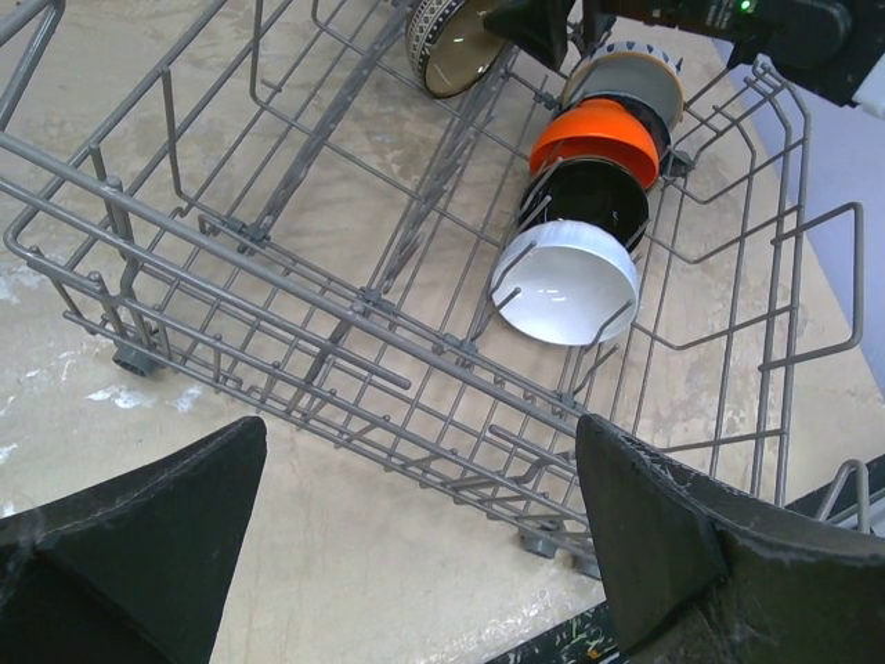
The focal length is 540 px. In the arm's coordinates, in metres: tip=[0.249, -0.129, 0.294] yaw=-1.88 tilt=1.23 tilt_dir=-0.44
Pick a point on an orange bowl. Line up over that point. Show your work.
Orange bowl: pixel (600, 127)
Going straight down, the gripper lands at: (300, 504)
Error right in the picture ≈ 0.197 m
Error up in the picture ≈ 0.293 m
Picture right, in the arm's axes = (cos(yaw), sin(yaw)) = (cos(-1.88), sin(-1.88)) = (-0.304, -0.953)
Picture up, in the arm's axes = (-sin(yaw), cos(yaw)) = (0.953, -0.304)
Move = error right × picture right + error up × picture up = 0.197 × (-0.304, -0.953) + 0.293 × (0.953, -0.304) = (0.219, -0.277) m
Goal = tip + move = (0.249, -0.129) + (0.219, -0.277) = (0.468, -0.406) m
Distance to move = √(0.219² + (-0.277)²) = 0.353 m
Lined up before moving (within 0.02 m)? 0.353 ≥ 0.02, so no
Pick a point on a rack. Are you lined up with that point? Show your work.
Rack: pixel (271, 141)
Going straight down, the gripper lands at: (300, 504)
Error right in the picture ≈ -0.057 m
Error up in the picture ≈ 0.303 m
Picture right, in the arm's axes = (cos(yaw), sin(yaw)) = (cos(-1.88), sin(-1.88)) = (-0.304, -0.953)
Picture up, in the arm's axes = (-sin(yaw), cos(yaw)) = (0.953, -0.304)
Move = error right × picture right + error up × picture up = -0.057 × (-0.304, -0.953) + 0.303 × (0.953, -0.304) = (0.306, -0.038) m
Goal = tip + move = (0.249, -0.129) + (0.306, -0.038) = (0.555, -0.167) m
Distance to move = √(0.306² + (-0.038)²) = 0.308 m
Lined up (within 0.02 m)? 0.308 ≥ 0.02, so no
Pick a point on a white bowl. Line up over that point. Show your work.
White bowl: pixel (575, 277)
Going straight down, the gripper lands at: (300, 504)
Error right in the picture ≈ 0.199 m
Error up in the picture ≈ 0.182 m
Picture right, in the arm's axes = (cos(yaw), sin(yaw)) = (cos(-1.88), sin(-1.88)) = (-0.304, -0.953)
Picture up, in the arm's axes = (-sin(yaw), cos(yaw)) = (0.953, -0.304)
Move = error right × picture right + error up × picture up = 0.199 × (-0.304, -0.953) + 0.182 × (0.953, -0.304) = (0.113, -0.245) m
Goal = tip + move = (0.249, -0.129) + (0.113, -0.245) = (0.362, -0.374) m
Distance to move = √(0.113² + (-0.245)²) = 0.270 m
Lined up before moving (within 0.02 m)? 0.270 ≥ 0.02, so no
